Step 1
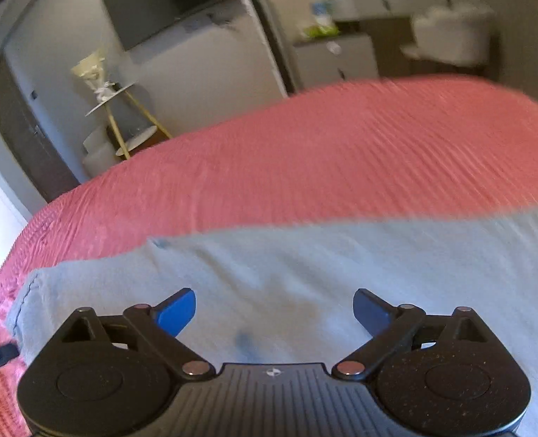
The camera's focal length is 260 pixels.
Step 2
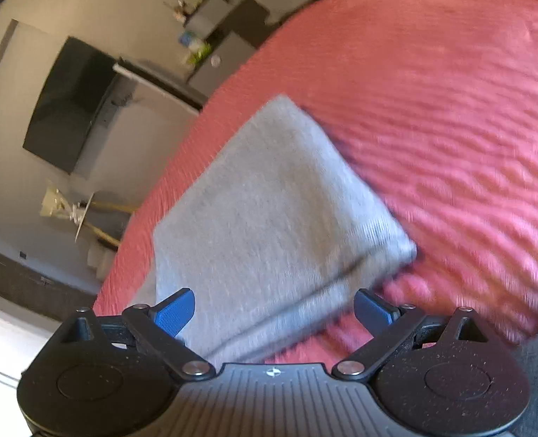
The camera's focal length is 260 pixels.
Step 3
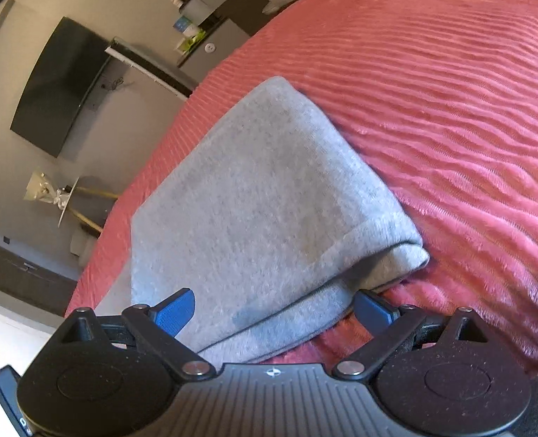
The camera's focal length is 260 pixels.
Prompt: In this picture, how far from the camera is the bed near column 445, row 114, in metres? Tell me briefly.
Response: Roughly 0.142 m from the viewpoint.

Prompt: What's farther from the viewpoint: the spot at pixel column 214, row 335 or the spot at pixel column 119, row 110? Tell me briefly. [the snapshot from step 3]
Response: The spot at pixel column 119, row 110 is more distant.

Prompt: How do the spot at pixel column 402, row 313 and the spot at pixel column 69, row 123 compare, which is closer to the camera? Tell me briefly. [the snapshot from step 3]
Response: The spot at pixel column 402, row 313.

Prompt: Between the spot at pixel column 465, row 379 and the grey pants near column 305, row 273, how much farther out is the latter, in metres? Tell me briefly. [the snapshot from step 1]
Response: Roughly 0.167 m.

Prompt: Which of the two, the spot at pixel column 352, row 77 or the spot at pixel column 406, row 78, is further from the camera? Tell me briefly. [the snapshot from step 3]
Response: The spot at pixel column 352, row 77.

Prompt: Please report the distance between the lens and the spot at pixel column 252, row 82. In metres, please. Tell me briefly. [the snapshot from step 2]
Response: That's 0.481 m.

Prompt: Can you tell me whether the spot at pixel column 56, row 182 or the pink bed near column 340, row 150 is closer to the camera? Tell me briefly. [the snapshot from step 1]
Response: Pretty sure it's the pink bed near column 340, row 150.

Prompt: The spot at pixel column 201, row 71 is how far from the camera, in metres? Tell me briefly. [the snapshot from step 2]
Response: Close to 1.280 m.

